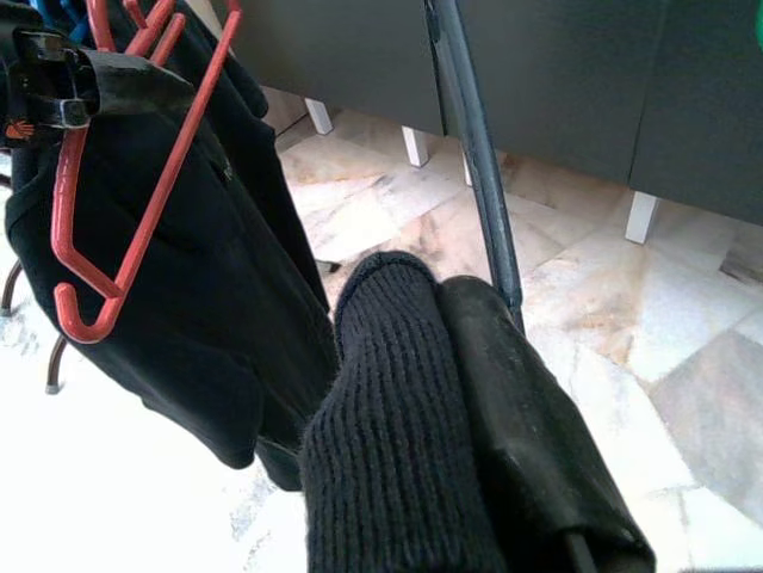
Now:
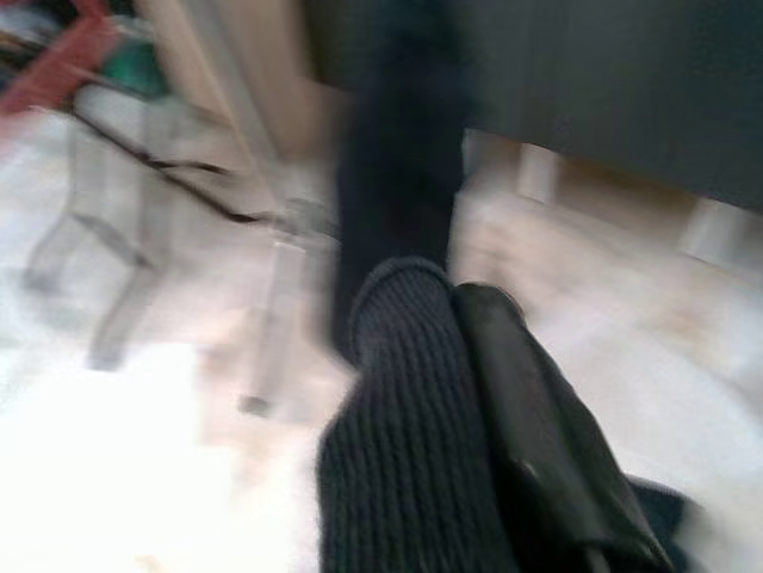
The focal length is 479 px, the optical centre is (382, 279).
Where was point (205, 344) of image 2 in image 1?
hidden
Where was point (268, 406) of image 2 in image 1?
hidden
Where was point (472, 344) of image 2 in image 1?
on the gripper
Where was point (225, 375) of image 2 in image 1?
hidden
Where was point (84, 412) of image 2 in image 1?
[34, 437]
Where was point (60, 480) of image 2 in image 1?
[6, 505]
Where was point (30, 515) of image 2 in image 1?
out of view
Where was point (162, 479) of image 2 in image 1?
[92, 502]
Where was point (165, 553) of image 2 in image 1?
out of view
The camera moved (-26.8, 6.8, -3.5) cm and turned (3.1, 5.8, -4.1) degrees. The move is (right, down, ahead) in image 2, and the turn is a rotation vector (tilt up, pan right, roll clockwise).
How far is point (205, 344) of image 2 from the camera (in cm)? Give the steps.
Same point in image 1: hidden, so can't triangulate
Depth ≈ 102.3 cm
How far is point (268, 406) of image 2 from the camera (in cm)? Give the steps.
Same point in image 1: hidden, so can't triangulate
Depth ≈ 89.5 cm
